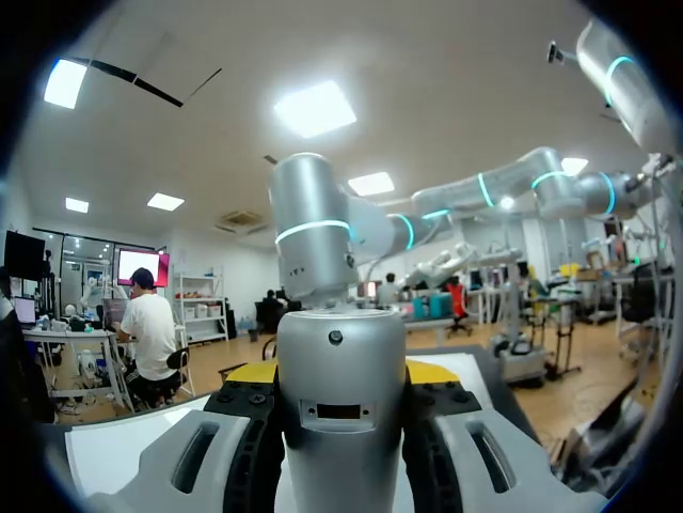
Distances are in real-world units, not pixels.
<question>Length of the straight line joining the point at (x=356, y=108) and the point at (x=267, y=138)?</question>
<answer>1.00 m</answer>
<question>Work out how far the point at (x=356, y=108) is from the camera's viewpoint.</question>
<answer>1.79 m</answer>
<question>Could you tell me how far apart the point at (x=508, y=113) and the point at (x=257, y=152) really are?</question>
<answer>2.90 m</answer>
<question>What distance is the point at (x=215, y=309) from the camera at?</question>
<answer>4.38 m</answer>
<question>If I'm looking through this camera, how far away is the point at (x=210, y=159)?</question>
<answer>2.19 m</answer>
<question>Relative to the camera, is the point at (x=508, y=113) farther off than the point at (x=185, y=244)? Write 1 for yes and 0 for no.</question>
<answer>0</answer>
